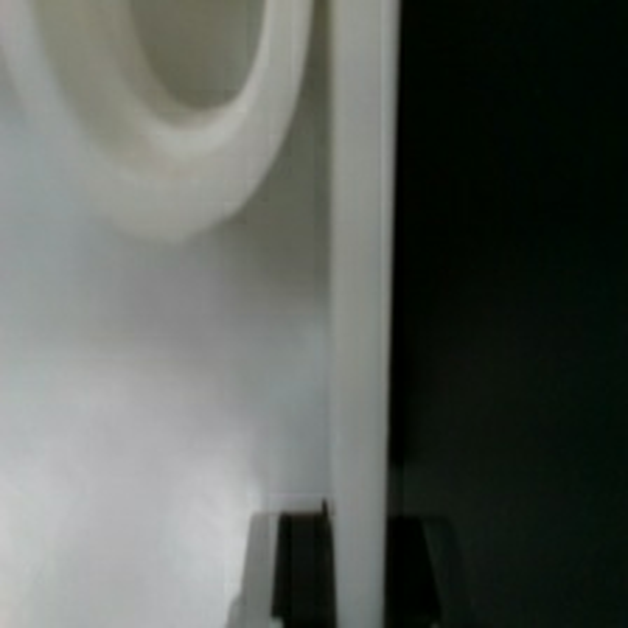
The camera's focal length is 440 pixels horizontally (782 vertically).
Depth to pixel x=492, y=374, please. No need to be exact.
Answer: 5 inches
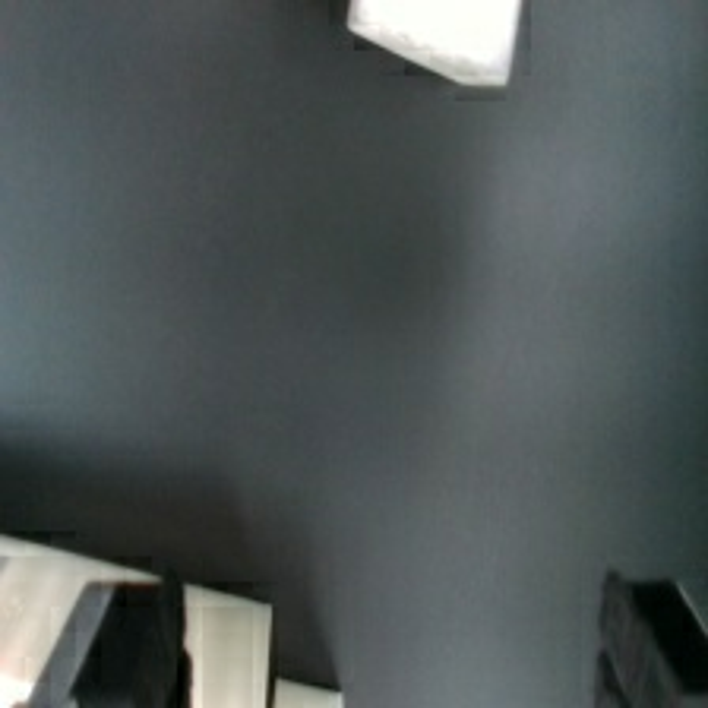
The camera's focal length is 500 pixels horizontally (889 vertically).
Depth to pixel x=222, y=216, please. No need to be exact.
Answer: 5 inches
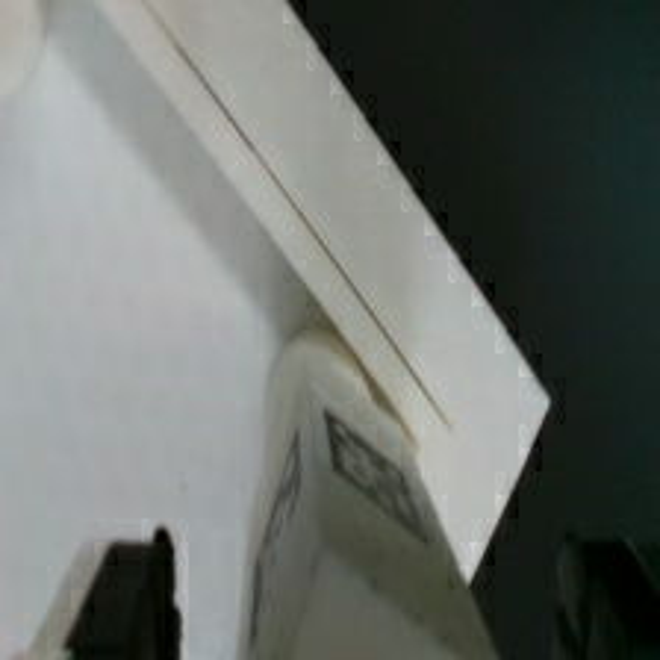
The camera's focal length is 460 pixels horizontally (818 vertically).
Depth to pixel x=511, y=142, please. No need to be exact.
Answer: 6 inches
